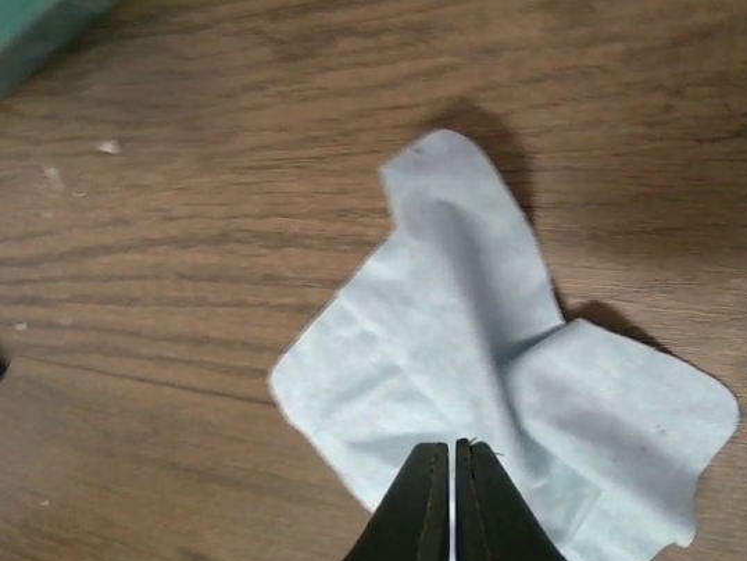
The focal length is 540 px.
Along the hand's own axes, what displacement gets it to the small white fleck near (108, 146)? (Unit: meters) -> 0.120 to the left; 0.034 up; 0.117 forward
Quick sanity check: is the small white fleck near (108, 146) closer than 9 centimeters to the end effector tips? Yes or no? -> no
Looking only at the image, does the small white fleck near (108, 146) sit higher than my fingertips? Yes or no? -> yes
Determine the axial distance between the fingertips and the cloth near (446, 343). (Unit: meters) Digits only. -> 0.051
